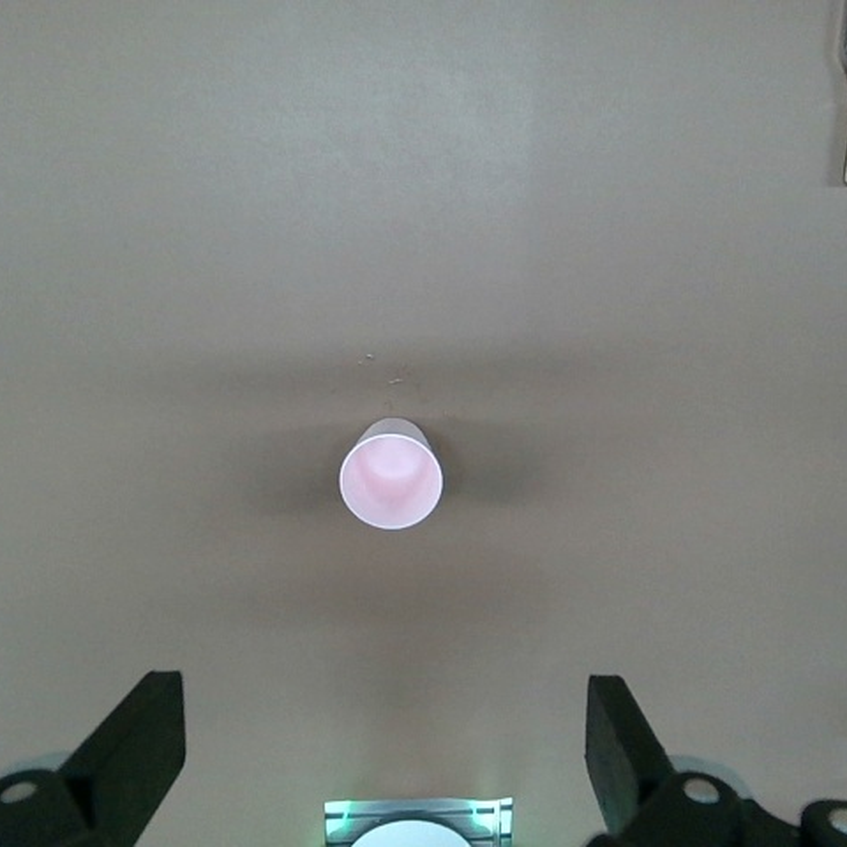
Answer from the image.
Operator: What's the forward offset of the pink cup from the fingertips along the tool axis in cm? Roughly is fine. Just the number.
Robot: 40
Operator: Where's the pink cup relative to the claw, left or right?
Robot: left
